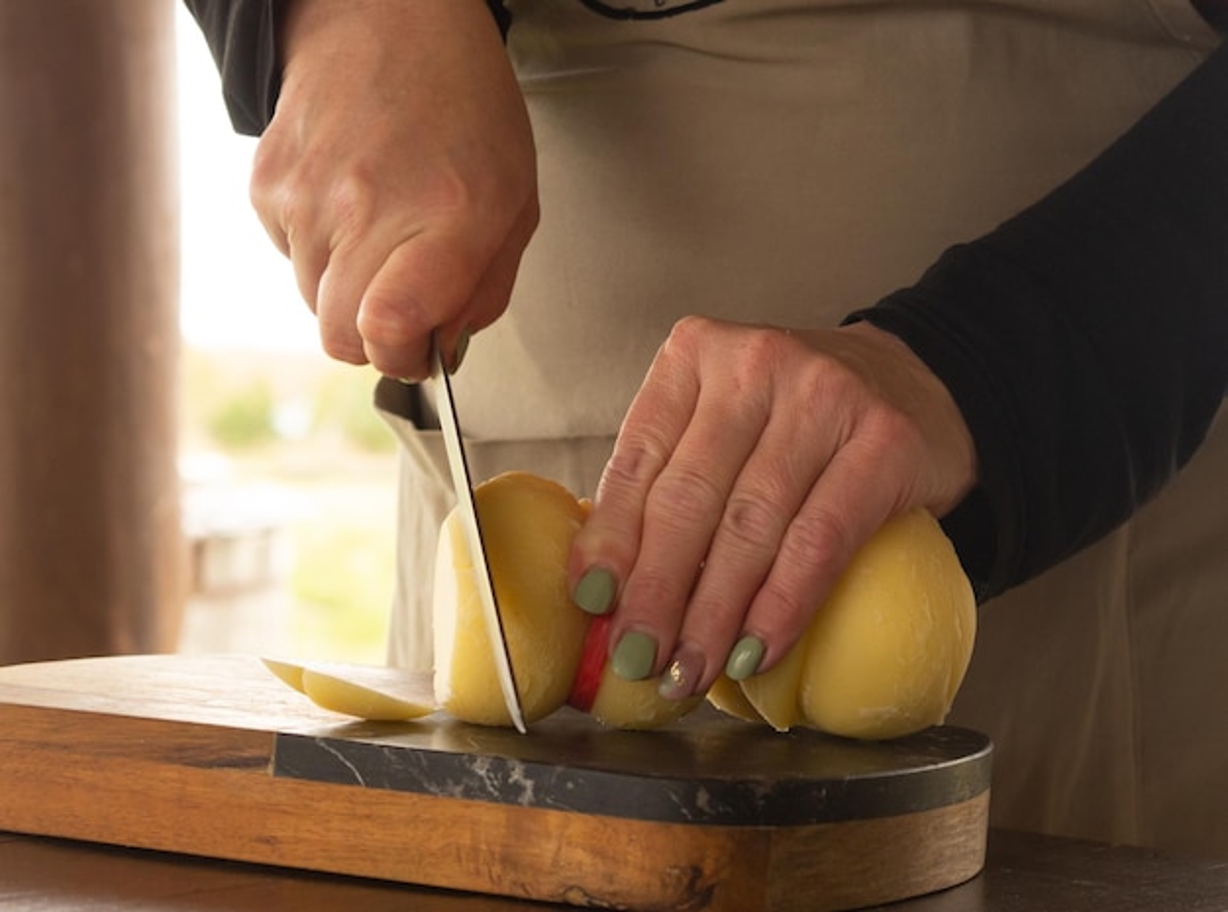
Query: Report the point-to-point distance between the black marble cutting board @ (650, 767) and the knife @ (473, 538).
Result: 9.9 centimetres
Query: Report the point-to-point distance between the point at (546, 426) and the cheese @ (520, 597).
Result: 26.7 centimetres
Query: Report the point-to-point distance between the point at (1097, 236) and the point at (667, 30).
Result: 20.2 centimetres
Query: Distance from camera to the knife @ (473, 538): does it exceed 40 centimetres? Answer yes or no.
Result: Yes
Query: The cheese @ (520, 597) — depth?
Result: 88.2 centimetres
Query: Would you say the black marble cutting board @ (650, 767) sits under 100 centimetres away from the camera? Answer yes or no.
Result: Yes
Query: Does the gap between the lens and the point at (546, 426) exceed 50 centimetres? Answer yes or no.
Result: Yes
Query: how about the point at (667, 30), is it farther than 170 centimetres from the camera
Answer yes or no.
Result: No
